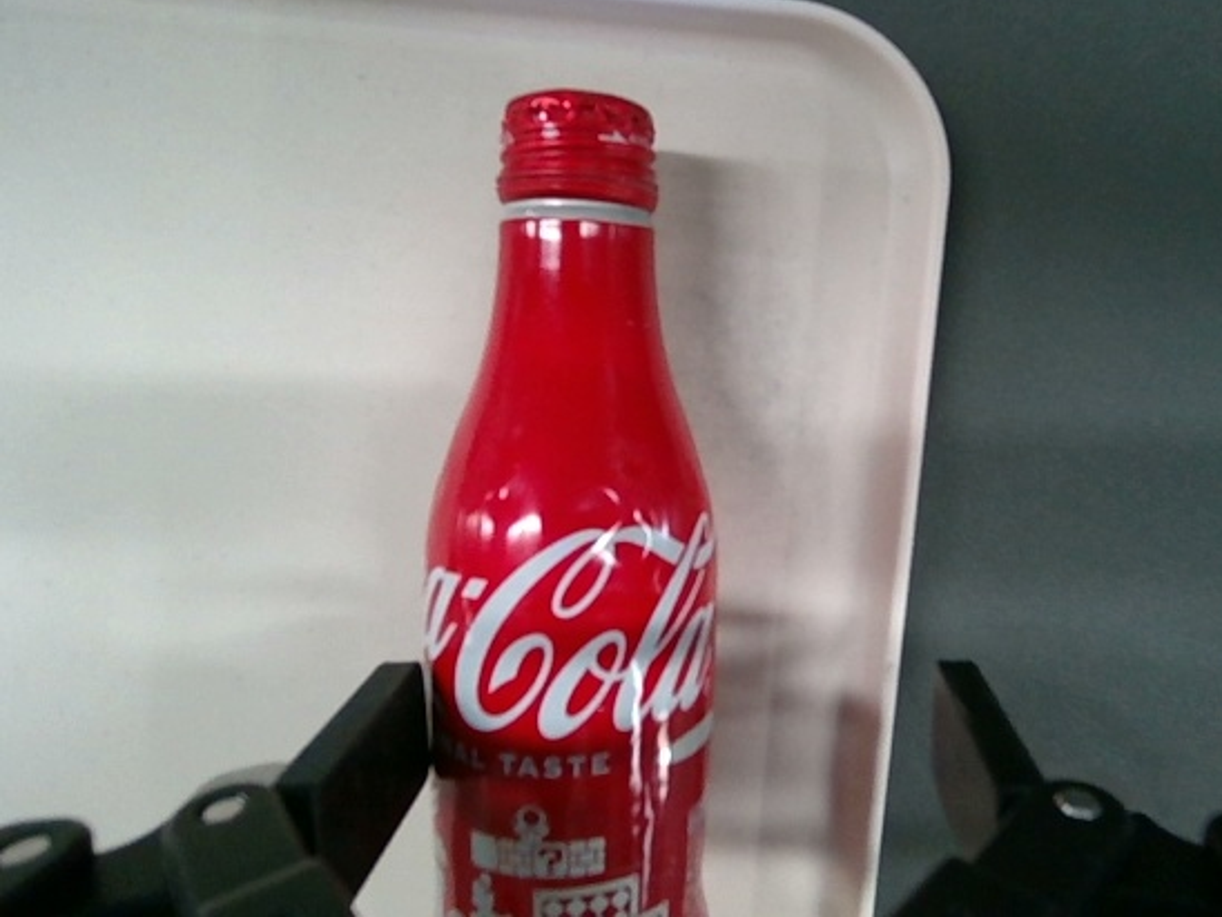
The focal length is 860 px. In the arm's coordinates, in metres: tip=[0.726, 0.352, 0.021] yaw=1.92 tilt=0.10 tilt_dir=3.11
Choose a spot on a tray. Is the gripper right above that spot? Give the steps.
Tray: pixel (250, 134)
Spot straight below the gripper: (669, 678)
Error right in the picture ≈ -0.088 m
Error up in the picture ≈ 0.108 m
Picture right, in the arm's axes = (cos(yaw), sin(yaw)) = (cos(1.92), sin(1.92)) = (-0.342, 0.940)
Picture up, in the arm's axes = (-sin(yaw), cos(yaw)) = (-0.940, -0.342)
Move = error right × picture right + error up × picture up = -0.088 × (-0.342, 0.940) + 0.108 × (-0.940, -0.342) = (-0.071, -0.120) m
Target = tip + move = (0.726, 0.352) + (-0.071, -0.120) = (0.655, 0.232) m
Length of the move = √((-0.071)² + (-0.120)²) = 0.139 m
Lined up (within 0.02 m)? 0.139 ≥ 0.02, so no
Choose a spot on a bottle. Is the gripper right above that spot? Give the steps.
Bottle: pixel (571, 532)
Spot straight below the gripper: (669, 678)
Error right in the picture ≈ -0.013 m
Error up in the picture ≈ 0.032 m
Picture right, in the arm's axes = (cos(yaw), sin(yaw)) = (cos(1.92), sin(1.92)) = (-0.342, 0.940)
Picture up, in the arm's axes = (-sin(yaw), cos(yaw)) = (-0.940, -0.342)
Move = error right × picture right + error up × picture up = -0.013 × (-0.342, 0.940) + 0.032 × (-0.940, -0.342) = (-0.026, -0.023) m
Target = tip + move = (0.726, 0.352) + (-0.026, -0.023) = (0.700, 0.329) m
Length of the move = √((-0.026)² + (-0.023)²) = 0.035 m
Lined up (within 0.02 m)? 0.035 ≥ 0.02, so no
